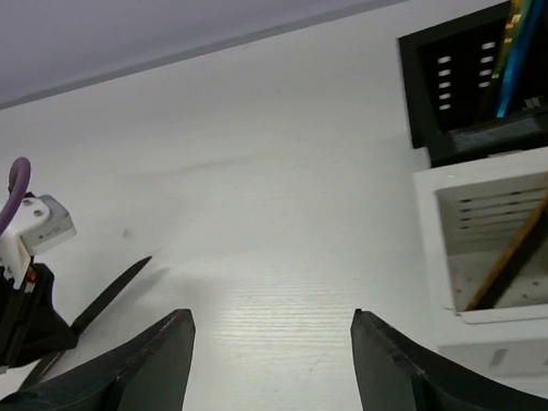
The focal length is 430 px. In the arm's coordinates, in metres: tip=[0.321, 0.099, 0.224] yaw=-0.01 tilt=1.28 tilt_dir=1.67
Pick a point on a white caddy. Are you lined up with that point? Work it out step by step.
White caddy: at (513, 337)
Where the gripper would land if it went straight down: (371, 389)
Gap right in the image: about 0.088 m
Gap up in the image: about 0.007 m
Image right, in the arm's axes = (cos(yaw), sin(yaw)) = (cos(-0.01), sin(-0.01)) = (1.000, -0.010)
Image up, in the arm's axes = (-sin(yaw), cos(yaw)) = (0.010, 1.000)
Move = gap right * image right + gap up * image up = 0.088 * (1.000, -0.010) + 0.007 * (0.010, 1.000) = (0.088, 0.006) m
New position = tip + move = (0.321, 0.099) + (0.088, 0.006) = (0.409, 0.105) m
Length of the move = sqrt(0.088^2 + 0.006^2) = 0.088 m
Lined up (within 0.02 m)? 0.088 >= 0.02, so no
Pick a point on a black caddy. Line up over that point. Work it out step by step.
Black caddy: at (418, 87)
Where the gripper would land if it went straight down: (371, 389)
Gap right in the image: about 0.065 m
Gap up in the image: about 0.174 m
Image right, in the arm's axes = (cos(yaw), sin(yaw)) = (cos(-0.01), sin(-0.01)) = (1.000, -0.010)
Image up, in the arm's axes = (-sin(yaw), cos(yaw)) = (0.010, 1.000)
Move = gap right * image right + gap up * image up = 0.065 * (1.000, -0.010) + 0.174 * (0.010, 1.000) = (0.067, 0.173) m
New position = tip + move = (0.321, 0.099) + (0.067, 0.173) = (0.388, 0.272) m
Length of the move = sqrt(0.067^2 + 0.173^2) = 0.186 m
Lined up already (within 0.02 m)? 0.186 >= 0.02, so no
